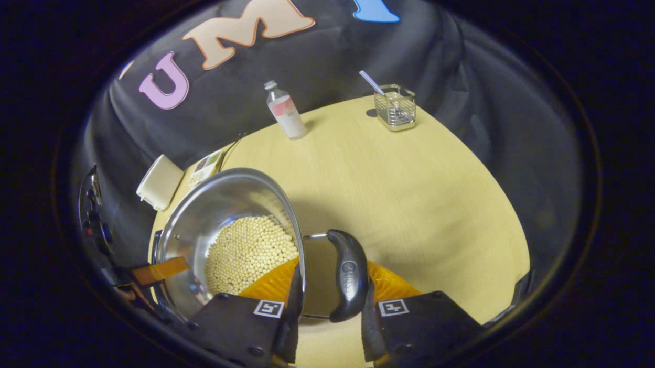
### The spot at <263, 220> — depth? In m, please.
about 0.190 m

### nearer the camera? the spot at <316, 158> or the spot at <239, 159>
the spot at <316, 158>

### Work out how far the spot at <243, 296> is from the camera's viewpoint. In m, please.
about 0.061 m

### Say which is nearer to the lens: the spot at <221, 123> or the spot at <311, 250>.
the spot at <311, 250>

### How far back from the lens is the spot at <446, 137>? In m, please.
about 0.249 m

